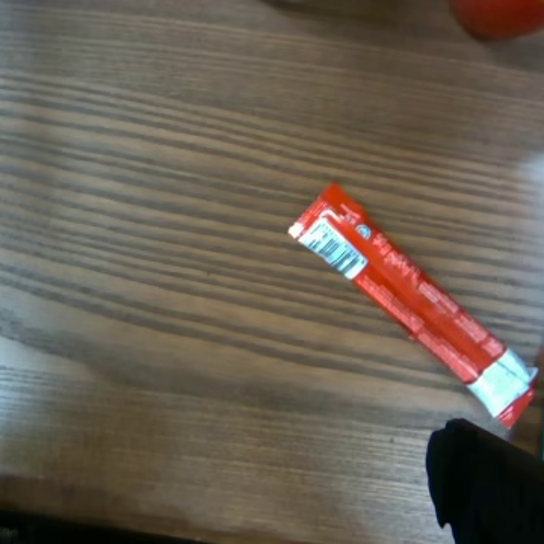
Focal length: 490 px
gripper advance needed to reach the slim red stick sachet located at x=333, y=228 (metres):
0.159
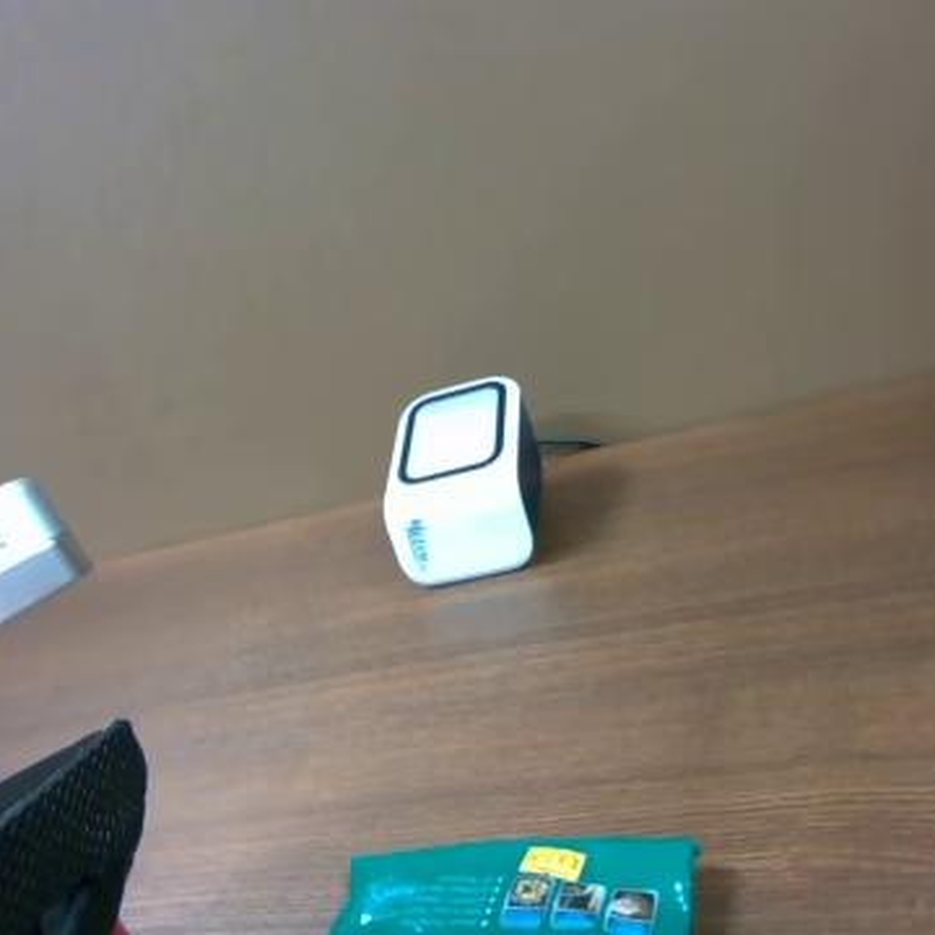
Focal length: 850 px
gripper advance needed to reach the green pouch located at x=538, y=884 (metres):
0.125
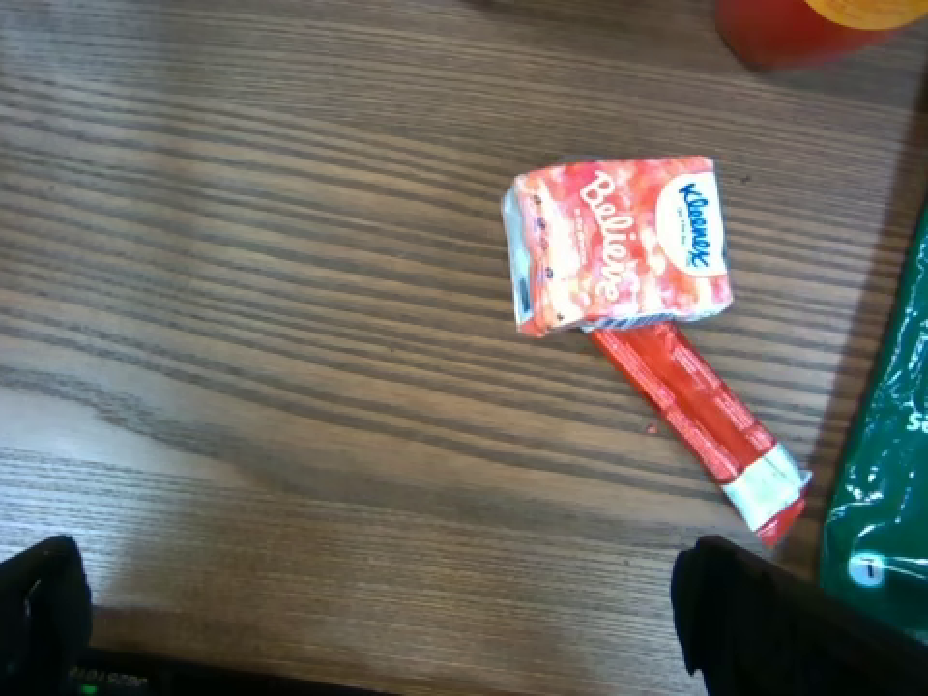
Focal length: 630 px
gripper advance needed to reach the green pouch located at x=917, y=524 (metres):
0.120
